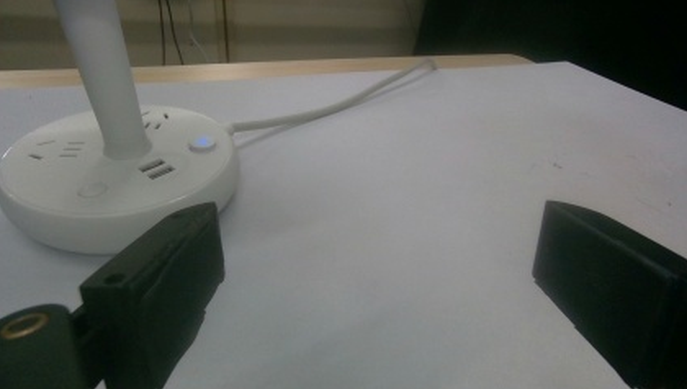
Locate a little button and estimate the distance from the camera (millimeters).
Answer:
(200,144), 210 millimeters

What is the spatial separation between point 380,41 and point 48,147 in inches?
65.07

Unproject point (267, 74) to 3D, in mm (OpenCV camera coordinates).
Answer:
(-93, -147, 432)

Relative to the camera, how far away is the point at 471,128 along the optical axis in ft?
1.140

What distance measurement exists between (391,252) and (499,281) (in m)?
0.063

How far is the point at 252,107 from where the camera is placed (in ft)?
1.047

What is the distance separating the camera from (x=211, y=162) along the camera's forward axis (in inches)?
7.97

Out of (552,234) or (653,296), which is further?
(552,234)

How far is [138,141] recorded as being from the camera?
192 mm

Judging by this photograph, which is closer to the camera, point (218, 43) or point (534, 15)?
point (534, 15)

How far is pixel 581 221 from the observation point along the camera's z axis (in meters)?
0.078

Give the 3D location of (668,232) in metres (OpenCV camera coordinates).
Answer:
(0.239, 0.028, 0.259)

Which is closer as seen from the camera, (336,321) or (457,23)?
(336,321)

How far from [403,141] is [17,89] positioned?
322mm

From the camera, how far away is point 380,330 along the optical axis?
0.167 m

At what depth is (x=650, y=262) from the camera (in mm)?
64

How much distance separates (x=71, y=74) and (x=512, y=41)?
3.940 ft

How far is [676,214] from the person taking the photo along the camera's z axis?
0.278 metres
